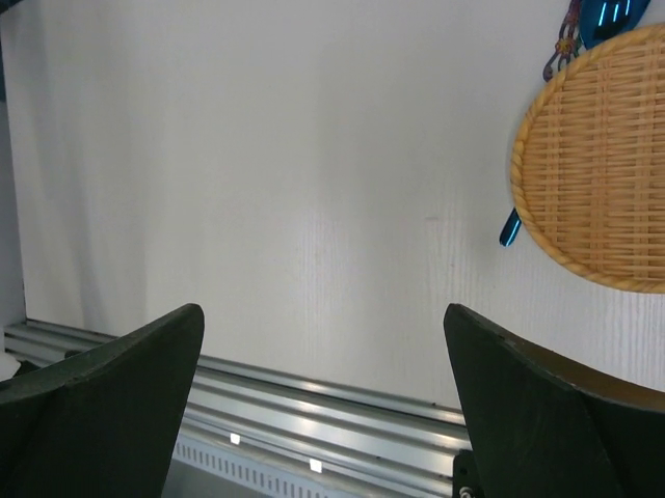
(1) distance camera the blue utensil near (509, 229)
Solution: About 33.2 centimetres from the camera.
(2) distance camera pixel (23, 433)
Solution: About 6.1 centimetres from the camera.
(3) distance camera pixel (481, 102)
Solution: About 33.4 centimetres from the camera.
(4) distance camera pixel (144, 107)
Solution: About 52.0 centimetres from the camera.
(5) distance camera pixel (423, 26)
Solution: About 34.9 centimetres from the camera.
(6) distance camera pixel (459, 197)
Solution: About 35.0 centimetres from the camera.
